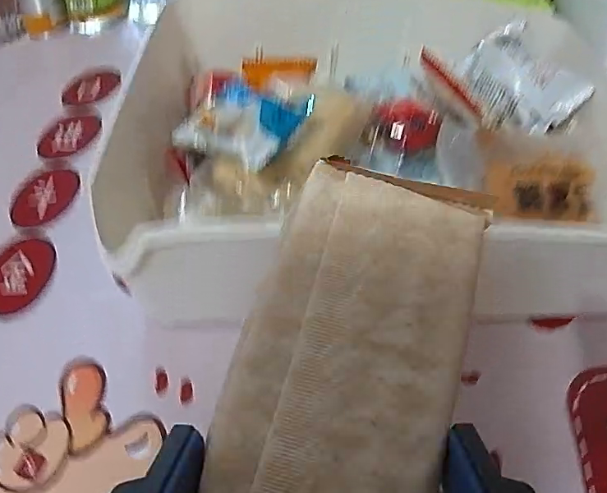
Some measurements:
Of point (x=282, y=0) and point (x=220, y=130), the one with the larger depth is point (x=282, y=0).
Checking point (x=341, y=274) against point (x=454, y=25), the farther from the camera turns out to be point (x=454, y=25).
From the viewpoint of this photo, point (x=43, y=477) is 0.208 m away.
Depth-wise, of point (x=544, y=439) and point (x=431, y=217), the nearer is point (x=431, y=217).
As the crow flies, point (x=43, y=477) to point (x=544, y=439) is 0.257 m.
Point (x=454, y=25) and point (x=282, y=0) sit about 0.134 m from each other.
